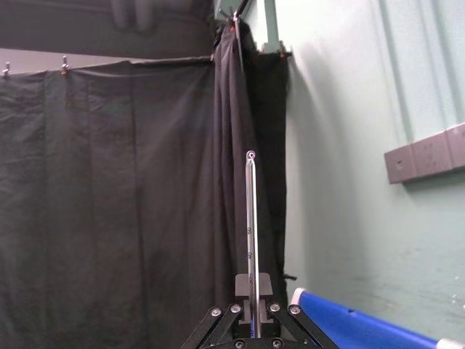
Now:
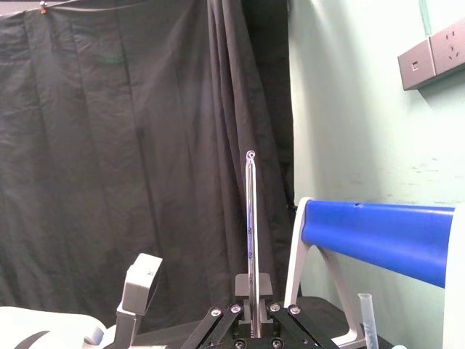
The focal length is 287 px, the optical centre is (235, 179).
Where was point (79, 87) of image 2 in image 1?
[86, 143]
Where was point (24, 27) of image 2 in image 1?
[43, 85]
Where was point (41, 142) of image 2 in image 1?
[39, 192]
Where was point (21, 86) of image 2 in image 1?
[30, 137]
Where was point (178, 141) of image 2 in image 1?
[175, 202]
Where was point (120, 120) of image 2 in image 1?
[121, 177]
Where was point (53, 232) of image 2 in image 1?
[35, 285]
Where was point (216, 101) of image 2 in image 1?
[216, 169]
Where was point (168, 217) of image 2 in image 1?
[158, 278]
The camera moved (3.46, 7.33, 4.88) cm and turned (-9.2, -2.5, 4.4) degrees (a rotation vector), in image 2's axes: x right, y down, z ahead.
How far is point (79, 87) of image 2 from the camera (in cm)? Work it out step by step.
In image 1: (86, 143)
Lens distortion: small
With the camera's turn undone = (86, 143) rotated by (9.2, 2.5, -4.4) degrees = (93, 108)
Disparity in y = 108 - 87 = 21 px
Pixels from centre = 108 - 179 = -71 px
Depth = (focal length * move down - pixels from centre * move ahead) / disparity = (287 * 7.33 - (-71) * 4.88) / 21 = (2103.71 - (-346.48)) / 21 = 2450.19 / 21 = 116.7 cm
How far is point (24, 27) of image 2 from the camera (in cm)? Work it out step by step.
In image 1: (43, 85)
Lens distortion: small
With the camera's turn undone = (43, 85) rotated by (9.2, 2.5, -4.4) degrees = (41, 50)
Disparity in y = 50 - 27 = 23 px
Pixels from centre = 50 - 179 = -129 px
Depth = (focal length * move down - pixels from centre * move ahead) / disparity = (287 * 7.33 - (-129) * 4.88) / 23 = (2103.71 - (-629.52)) / 23 = 2733.23 / 23 = 118.8 cm
